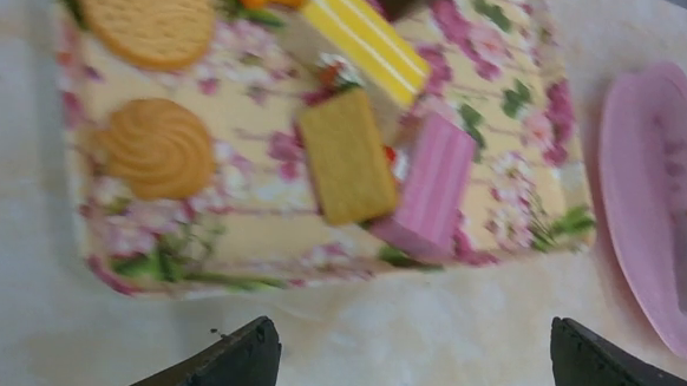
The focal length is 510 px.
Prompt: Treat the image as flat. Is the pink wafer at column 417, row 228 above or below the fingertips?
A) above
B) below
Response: A

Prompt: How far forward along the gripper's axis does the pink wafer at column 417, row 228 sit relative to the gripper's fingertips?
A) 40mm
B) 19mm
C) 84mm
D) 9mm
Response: C

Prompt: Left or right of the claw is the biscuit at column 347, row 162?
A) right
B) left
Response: B

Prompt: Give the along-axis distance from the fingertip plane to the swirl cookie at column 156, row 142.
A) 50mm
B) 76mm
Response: B

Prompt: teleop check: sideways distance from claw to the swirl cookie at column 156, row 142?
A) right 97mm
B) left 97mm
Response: B

